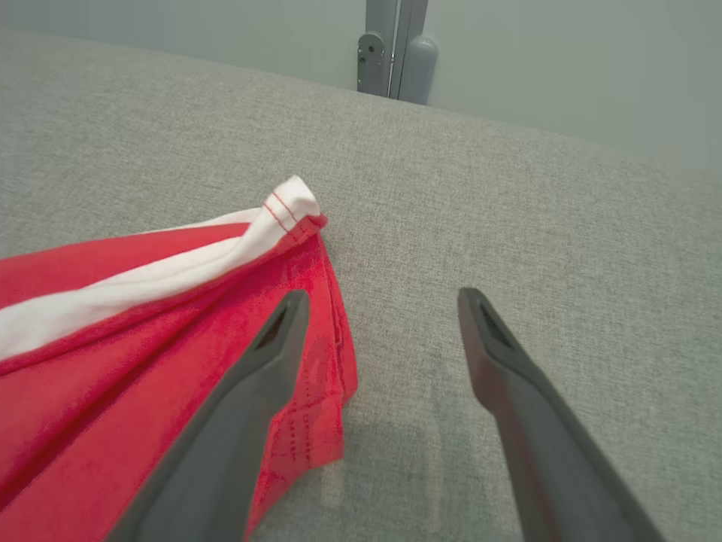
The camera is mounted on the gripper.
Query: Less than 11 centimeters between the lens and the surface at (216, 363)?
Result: no
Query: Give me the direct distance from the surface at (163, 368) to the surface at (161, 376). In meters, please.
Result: ~0.003 meters
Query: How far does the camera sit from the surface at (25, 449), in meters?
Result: ~0.120 meters
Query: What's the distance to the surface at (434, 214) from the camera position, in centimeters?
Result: ~20.4 centimeters
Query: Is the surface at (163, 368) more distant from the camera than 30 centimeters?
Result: no
